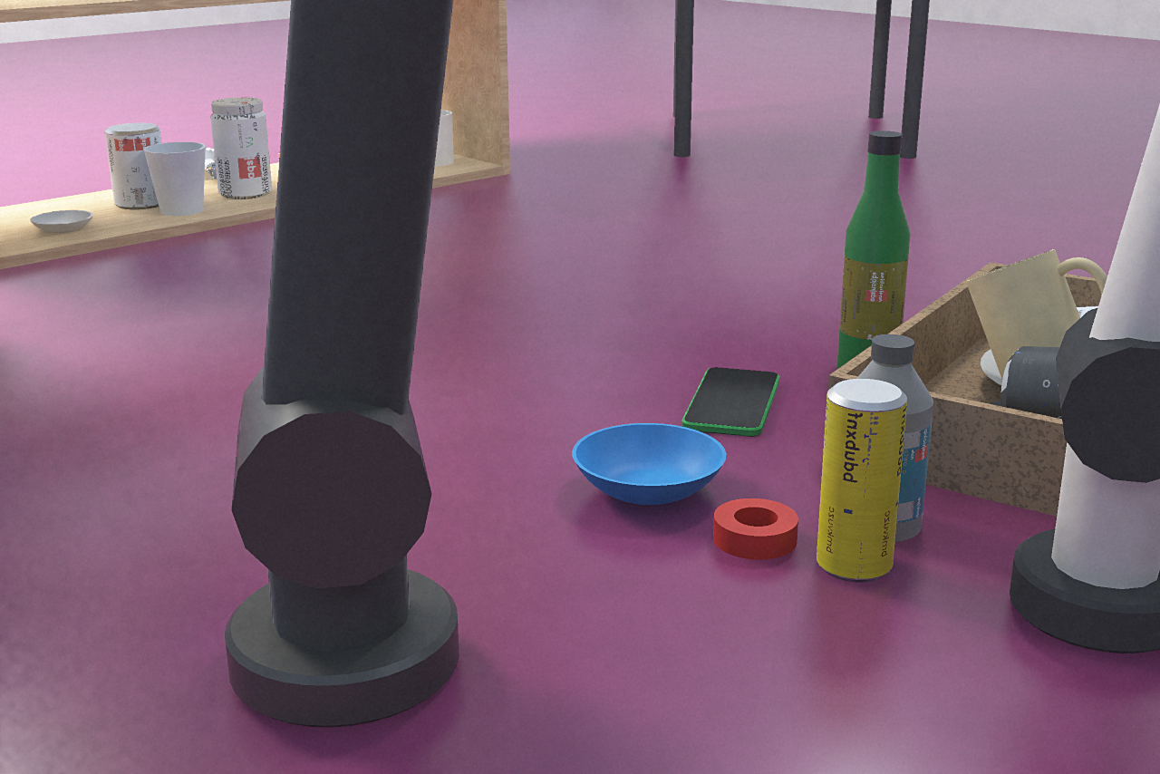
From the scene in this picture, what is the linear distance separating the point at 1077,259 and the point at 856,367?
0.230m

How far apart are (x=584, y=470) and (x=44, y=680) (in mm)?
408

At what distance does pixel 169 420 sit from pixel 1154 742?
0.848 m

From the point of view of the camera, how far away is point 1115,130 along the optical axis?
98.46 inches

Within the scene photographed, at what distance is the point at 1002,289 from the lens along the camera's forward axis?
1.184 meters

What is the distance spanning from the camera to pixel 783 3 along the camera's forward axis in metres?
4.676

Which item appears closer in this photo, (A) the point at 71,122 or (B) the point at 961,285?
(B) the point at 961,285

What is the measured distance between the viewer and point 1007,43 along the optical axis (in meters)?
3.678

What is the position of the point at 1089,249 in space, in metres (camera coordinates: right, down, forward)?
(0.654, -0.176, 1.735)

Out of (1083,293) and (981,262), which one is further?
(981,262)

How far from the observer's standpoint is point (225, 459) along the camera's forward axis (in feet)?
3.738

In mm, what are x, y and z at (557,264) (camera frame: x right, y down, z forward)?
(-28, -153, 1686)

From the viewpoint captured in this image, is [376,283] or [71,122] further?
[71,122]

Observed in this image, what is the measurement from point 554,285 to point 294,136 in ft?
2.968

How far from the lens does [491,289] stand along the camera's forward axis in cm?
158.8

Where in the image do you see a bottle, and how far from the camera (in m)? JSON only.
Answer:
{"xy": [874, 253], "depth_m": 1.263}

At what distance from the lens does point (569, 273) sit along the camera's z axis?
1.649 m

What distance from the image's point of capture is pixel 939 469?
107.5 cm

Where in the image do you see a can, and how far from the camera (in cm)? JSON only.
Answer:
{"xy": [861, 478], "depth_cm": 90.6}
